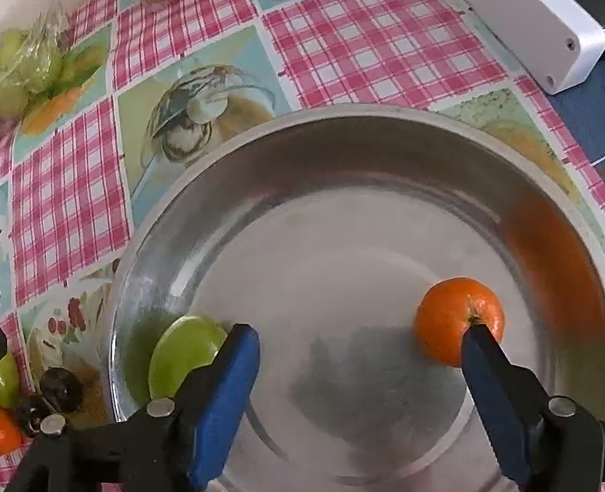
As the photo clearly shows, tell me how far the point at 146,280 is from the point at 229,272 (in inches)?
1.66

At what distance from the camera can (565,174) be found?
0.169 metres

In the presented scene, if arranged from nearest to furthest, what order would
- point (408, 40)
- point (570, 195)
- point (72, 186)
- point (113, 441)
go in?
point (113, 441) < point (570, 195) < point (408, 40) < point (72, 186)

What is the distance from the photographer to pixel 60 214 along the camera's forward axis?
0.773ft

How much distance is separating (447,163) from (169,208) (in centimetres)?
13.1

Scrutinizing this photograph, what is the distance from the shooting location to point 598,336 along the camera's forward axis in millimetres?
122

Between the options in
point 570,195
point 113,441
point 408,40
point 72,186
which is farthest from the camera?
point 72,186

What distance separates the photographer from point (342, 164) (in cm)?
18.4

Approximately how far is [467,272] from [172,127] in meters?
0.193

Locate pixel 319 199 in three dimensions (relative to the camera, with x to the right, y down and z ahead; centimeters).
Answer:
(0.8, -2.3, 19.0)

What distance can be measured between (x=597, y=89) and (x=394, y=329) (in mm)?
197

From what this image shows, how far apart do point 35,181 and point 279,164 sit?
0.214 m

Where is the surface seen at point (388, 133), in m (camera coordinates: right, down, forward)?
(0.039, -0.051, 0.168)

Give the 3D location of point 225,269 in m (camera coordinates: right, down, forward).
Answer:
(-0.039, 0.012, 0.193)

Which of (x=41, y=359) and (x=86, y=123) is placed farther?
(x=86, y=123)

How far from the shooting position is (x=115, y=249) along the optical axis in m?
0.216

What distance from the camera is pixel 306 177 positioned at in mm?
189

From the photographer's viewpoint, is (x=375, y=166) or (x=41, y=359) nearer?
(x=375, y=166)

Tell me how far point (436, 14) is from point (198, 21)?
175 millimetres

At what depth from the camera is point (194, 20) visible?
255 millimetres

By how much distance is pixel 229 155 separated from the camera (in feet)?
0.574

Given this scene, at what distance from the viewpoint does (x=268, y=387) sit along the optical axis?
0.175m

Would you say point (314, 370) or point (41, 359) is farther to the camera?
point (41, 359)
